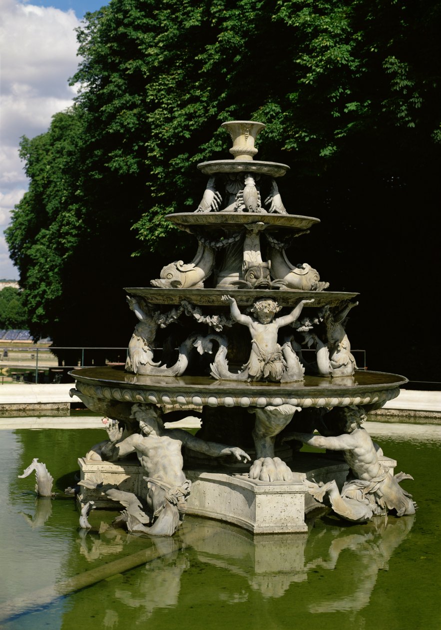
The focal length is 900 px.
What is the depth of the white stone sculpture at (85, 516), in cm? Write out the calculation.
Edge pixels: (89, 501), (85, 529)
True size ≈ 33.4 cm
Apparent size = sqrt((89 - 85)^2 + (529 - 501)^2) = 28 px
Depth = focal length * true size / apparent size = 900 * 33.4 / 28 = 1073.6 cm
